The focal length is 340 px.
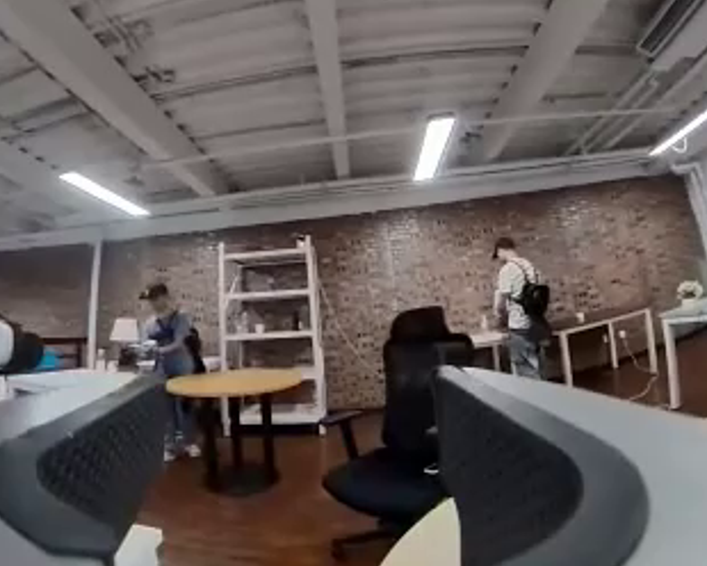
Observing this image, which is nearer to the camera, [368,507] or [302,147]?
[368,507]

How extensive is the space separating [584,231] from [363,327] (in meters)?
3.214

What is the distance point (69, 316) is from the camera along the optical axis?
13.337ft

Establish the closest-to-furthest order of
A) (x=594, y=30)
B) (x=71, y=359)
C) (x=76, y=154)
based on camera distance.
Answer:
(x=594, y=30), (x=76, y=154), (x=71, y=359)

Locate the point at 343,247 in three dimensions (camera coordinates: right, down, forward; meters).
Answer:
(-0.122, -0.431, 4.269)

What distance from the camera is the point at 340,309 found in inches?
165.45

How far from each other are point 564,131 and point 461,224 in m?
1.745

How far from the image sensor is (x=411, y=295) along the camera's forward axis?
4221 mm

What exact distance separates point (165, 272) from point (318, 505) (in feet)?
11.374

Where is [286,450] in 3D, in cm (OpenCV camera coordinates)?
(-56.3, 152.3, 303.5)

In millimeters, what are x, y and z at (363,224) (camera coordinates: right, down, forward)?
(137, -720, 4295)

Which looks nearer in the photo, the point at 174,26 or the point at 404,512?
the point at 404,512

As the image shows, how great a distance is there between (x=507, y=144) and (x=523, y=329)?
231.7cm

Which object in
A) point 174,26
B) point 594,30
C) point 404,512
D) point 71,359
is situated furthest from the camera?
point 71,359

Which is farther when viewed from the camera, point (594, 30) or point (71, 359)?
point (71, 359)

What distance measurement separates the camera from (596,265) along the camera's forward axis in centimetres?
425.6

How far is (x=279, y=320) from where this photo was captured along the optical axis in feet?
13.687

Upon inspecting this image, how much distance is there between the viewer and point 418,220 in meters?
4.302

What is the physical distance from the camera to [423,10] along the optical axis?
183.1cm

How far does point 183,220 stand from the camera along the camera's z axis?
423.4 cm

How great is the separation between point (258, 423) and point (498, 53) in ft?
13.605

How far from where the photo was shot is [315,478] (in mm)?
2461

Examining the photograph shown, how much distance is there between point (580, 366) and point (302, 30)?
482.0 cm
